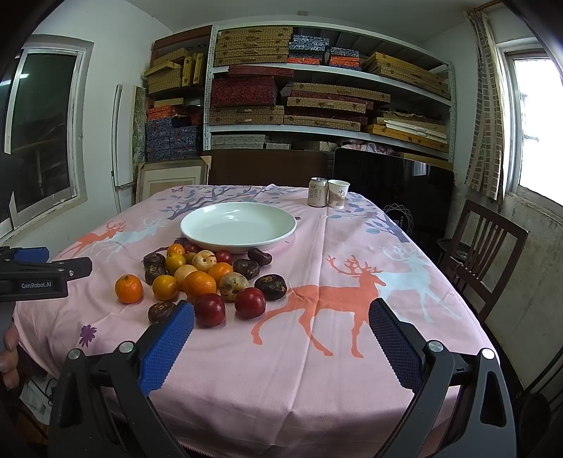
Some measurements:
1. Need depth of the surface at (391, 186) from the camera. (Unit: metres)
1.30 m
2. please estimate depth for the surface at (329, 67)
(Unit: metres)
1.13 m
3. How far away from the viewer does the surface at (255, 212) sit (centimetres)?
57 cm
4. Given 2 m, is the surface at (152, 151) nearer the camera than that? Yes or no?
yes
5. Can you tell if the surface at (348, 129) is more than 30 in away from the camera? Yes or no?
yes
